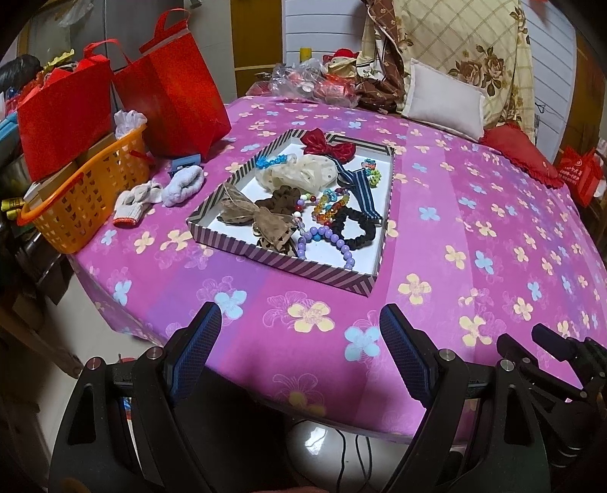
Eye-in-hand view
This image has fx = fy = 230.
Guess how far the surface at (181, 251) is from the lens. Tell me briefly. The depth is 0.276 metres.
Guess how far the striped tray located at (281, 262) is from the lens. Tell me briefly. The depth is 0.244 metres.
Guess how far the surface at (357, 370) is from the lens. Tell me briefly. The depth is 0.183 metres.
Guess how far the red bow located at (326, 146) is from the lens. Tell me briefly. The depth is 0.429 metres.
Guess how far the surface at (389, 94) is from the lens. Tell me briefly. The depth is 0.811 metres.
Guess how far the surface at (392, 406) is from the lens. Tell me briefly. The depth is 0.157 metres.
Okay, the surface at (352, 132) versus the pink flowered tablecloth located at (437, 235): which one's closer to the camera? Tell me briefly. The pink flowered tablecloth located at (437, 235).
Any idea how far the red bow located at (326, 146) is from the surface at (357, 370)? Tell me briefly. roughly 0.393 metres
